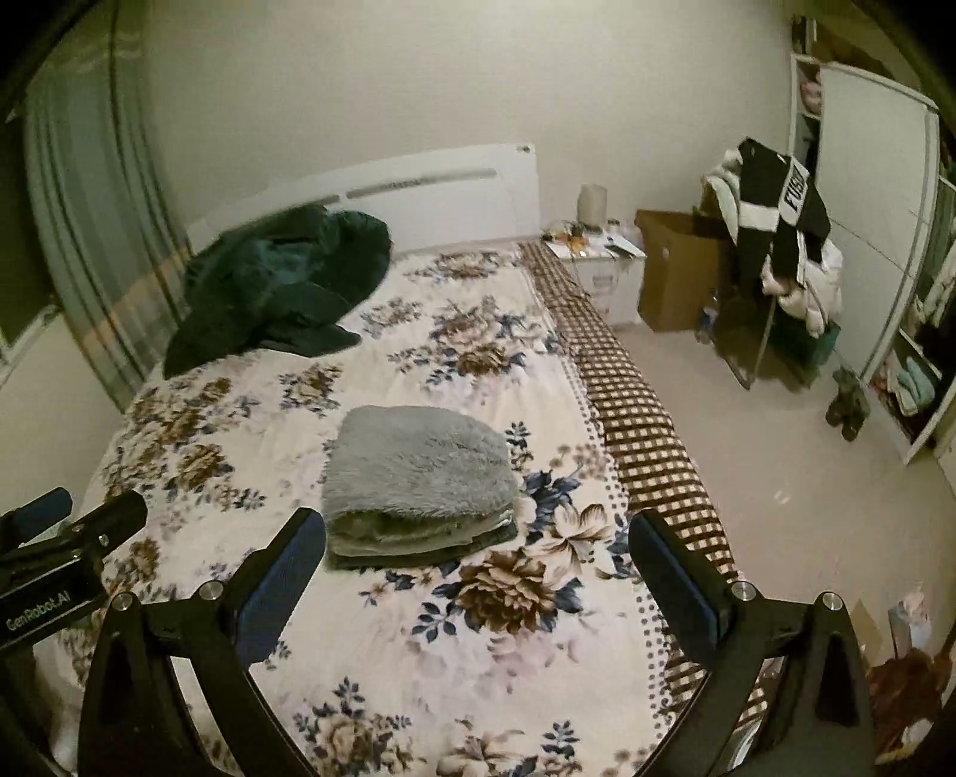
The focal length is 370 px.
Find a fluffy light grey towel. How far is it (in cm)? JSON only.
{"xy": [419, 486], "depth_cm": 49.8}
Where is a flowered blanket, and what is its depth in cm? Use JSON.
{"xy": [519, 657], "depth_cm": 44.0}
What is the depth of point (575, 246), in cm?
157.5
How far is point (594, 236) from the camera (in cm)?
167.2
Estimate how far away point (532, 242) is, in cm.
159.6
